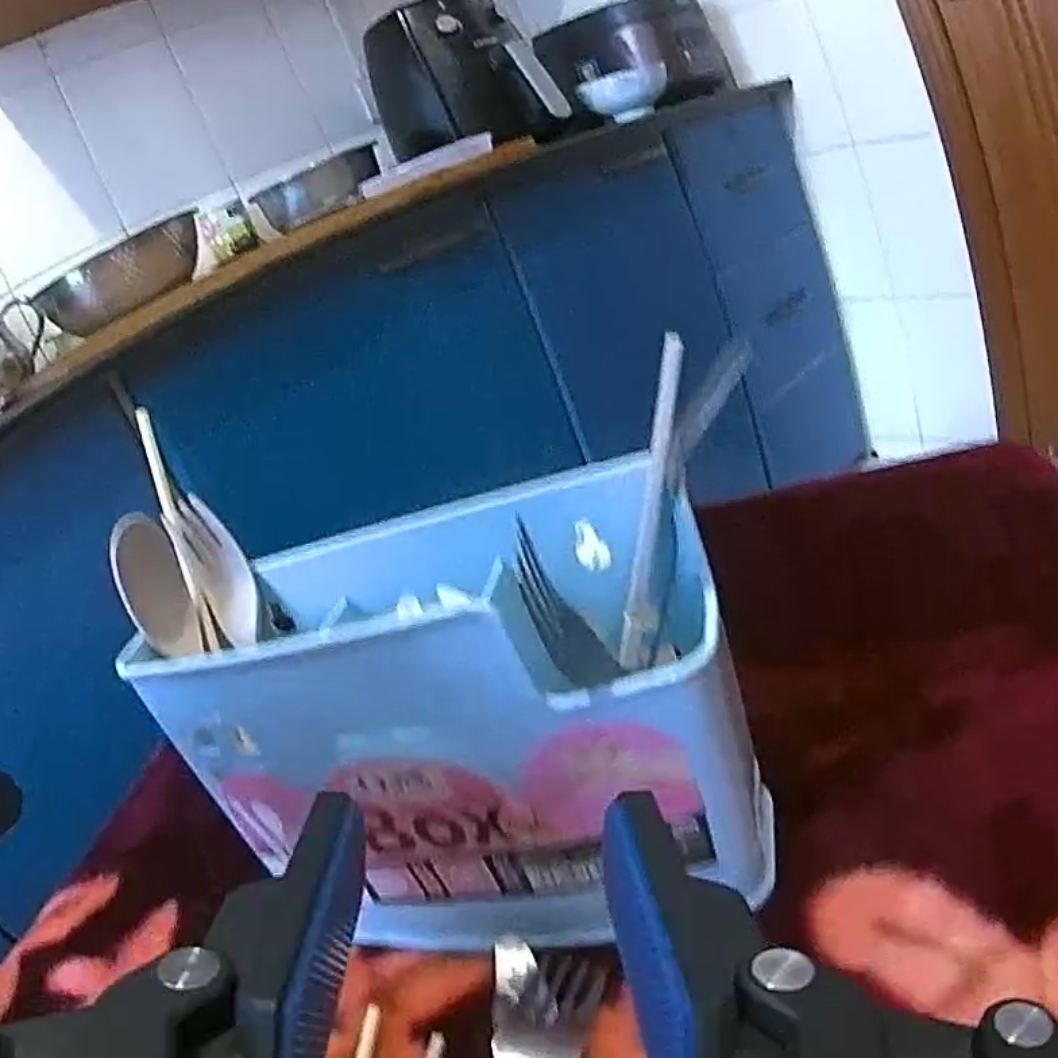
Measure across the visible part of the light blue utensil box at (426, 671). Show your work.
Real span: about 15.0 cm
Edges: (388, 522), (495, 937)
Span in pixels = sqrt((495 - 388)^2 + (937 - 522)^2) = 429 px
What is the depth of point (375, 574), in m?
0.287
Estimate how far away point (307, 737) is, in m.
0.245
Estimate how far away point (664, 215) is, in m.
1.066
